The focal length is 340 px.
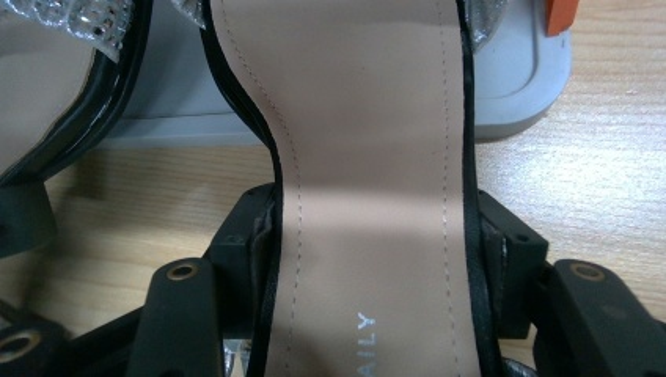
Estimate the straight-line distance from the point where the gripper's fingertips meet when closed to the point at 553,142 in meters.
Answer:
0.069

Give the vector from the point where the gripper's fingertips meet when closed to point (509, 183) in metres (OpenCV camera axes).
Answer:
(0.051, -0.008, 0.003)

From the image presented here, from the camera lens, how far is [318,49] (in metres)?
0.081

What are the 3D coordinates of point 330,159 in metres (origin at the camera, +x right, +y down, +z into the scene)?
(0.000, -0.006, 0.078)

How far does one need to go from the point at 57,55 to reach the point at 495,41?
13.6cm

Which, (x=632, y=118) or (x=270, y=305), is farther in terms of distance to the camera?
(x=632, y=118)

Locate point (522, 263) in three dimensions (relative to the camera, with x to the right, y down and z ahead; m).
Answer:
(0.038, 0.015, 0.068)

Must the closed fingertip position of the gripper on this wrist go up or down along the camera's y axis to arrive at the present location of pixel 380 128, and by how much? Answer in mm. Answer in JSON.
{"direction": "up", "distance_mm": 20}

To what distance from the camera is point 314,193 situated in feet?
0.252

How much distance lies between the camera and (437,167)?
0.248 ft

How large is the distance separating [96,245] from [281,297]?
13.7cm

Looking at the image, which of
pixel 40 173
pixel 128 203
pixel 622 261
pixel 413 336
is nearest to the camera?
pixel 413 336

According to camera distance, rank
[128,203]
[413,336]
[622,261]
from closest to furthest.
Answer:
[413,336] → [622,261] → [128,203]

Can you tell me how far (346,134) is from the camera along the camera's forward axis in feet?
0.258

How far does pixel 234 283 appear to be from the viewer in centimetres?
6.9

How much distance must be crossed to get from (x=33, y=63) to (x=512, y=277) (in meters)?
0.138

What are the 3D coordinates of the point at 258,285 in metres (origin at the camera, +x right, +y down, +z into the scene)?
(-0.015, 0.020, 0.071)

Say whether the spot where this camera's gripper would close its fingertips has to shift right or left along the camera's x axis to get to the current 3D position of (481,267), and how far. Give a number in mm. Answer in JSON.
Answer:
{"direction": "right", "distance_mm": 23}

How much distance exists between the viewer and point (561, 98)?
115 millimetres

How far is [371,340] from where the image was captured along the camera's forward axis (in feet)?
0.214

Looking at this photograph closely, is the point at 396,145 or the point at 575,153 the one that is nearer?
the point at 396,145

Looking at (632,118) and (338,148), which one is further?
(632,118)

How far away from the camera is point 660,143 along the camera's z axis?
0.345 ft

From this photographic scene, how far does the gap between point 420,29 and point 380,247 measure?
5.2cm

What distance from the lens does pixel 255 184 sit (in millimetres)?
143

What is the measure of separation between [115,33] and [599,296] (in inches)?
5.70
